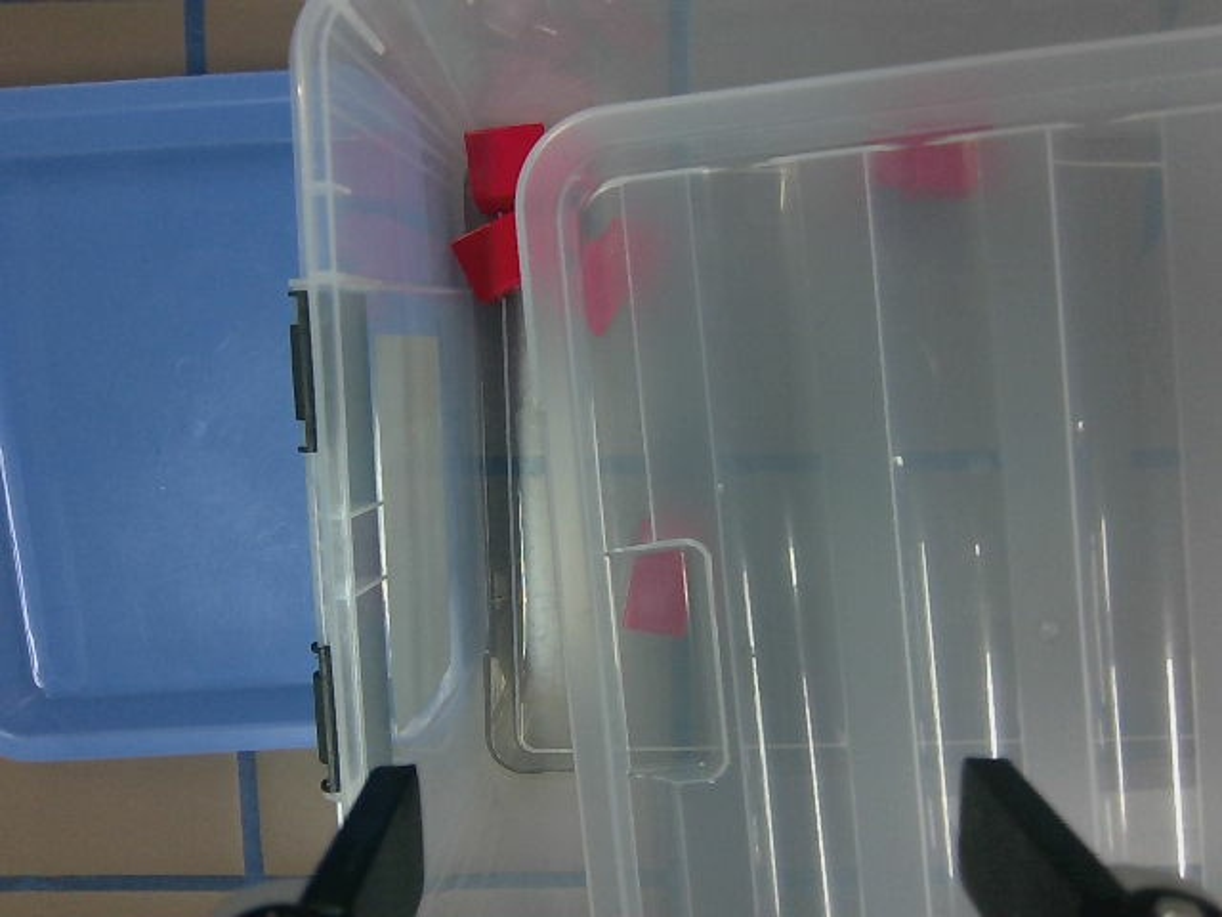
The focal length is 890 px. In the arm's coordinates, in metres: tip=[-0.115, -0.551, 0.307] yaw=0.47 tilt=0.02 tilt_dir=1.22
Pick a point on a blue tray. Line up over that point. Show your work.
Blue tray: pixel (159, 619)
Going straight down, the gripper lands at: (635, 514)
Error right in the image ≈ -0.255 m
Error up in the image ≈ -0.051 m
Image right, in the arm's axes = (cos(yaw), sin(yaw)) = (cos(0.47), sin(0.47)) = (0.892, 0.453)
Image up, in the arm's axes = (-sin(yaw), cos(yaw)) = (-0.453, 0.892)
Move = error right × image right + error up × image up = -0.255 × (0.892, 0.453) + (-0.051) × (-0.453, 0.892) = (-0.204, -0.161) m
New position = tip + move = (-0.115, -0.551) + (-0.204, -0.161) = (-0.319, -0.712) m
Distance to move = √((-0.204)² + (-0.161)²) = 0.260 m
Lined up to begin with (within 0.02 m)? 0.260 ≥ 0.02, so no
